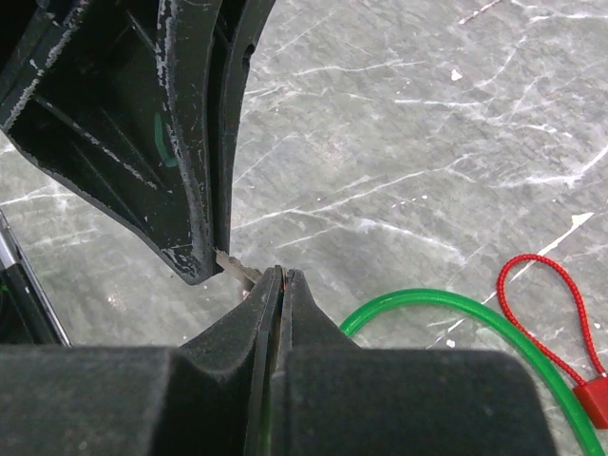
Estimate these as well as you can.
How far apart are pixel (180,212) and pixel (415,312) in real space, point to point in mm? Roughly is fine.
About 257 millimeters apart.

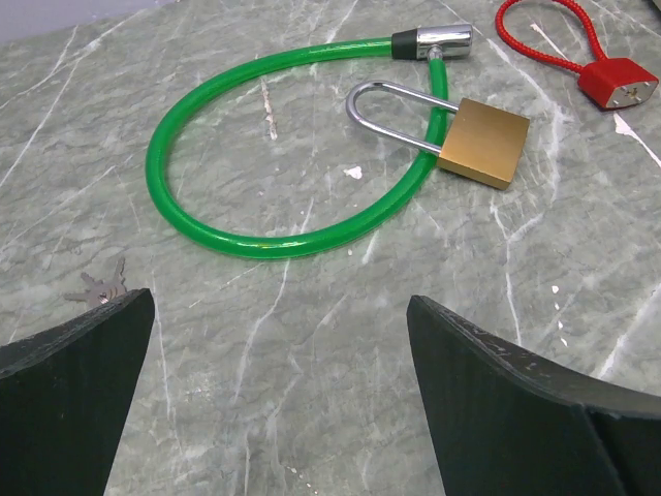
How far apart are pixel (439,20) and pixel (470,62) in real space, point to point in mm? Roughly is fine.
About 61 millimeters apart.

